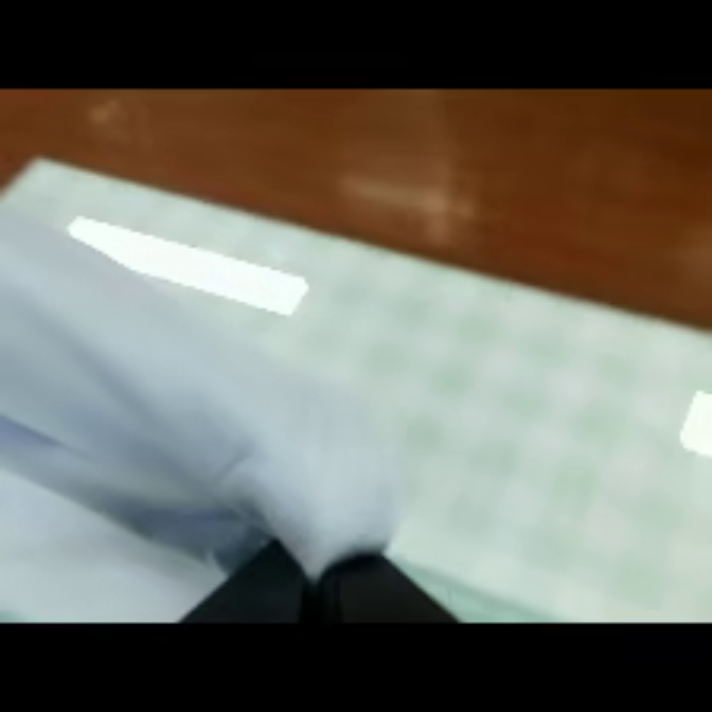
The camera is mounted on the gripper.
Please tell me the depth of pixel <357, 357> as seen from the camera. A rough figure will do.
32 in.

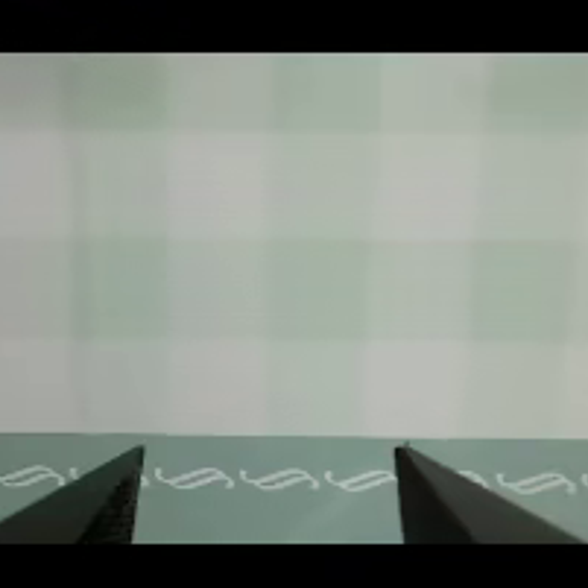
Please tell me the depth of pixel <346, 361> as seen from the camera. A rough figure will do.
11 in.

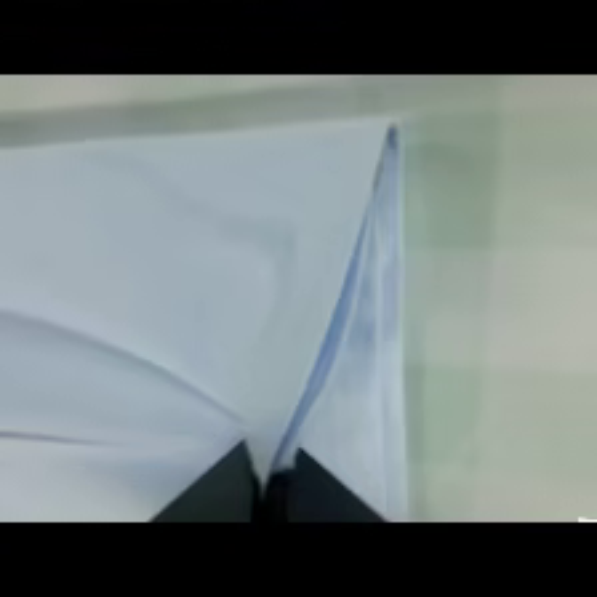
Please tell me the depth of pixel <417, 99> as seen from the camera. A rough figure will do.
7 in.

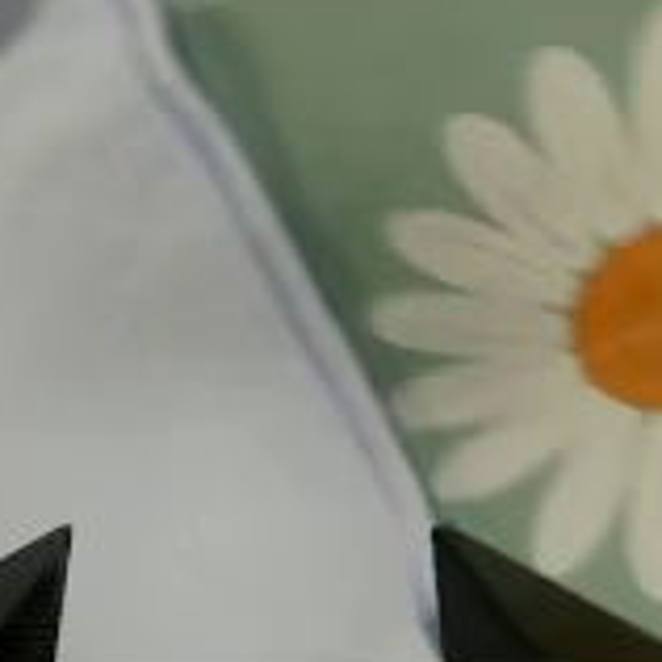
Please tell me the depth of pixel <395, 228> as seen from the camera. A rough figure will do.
8 in.

